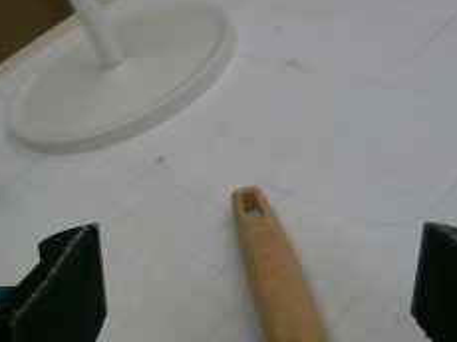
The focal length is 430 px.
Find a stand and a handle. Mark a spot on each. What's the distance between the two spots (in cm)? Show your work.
Stand: pixel (126, 70), depth: about 36.2 cm
Handle: pixel (287, 313), depth: about 16.1 cm
Offset in the image plane: about 19.4 cm
Depth offset = 36.2 - 16.1 = 20.1 cm
Distance = sqrt(offset in the image plane^2 + depth offset^2) = sqrt(19.4^2 + 20.1^2) = 27.9 cm
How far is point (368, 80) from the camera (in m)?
0.268
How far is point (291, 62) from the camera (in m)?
0.310
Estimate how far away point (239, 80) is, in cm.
31.6
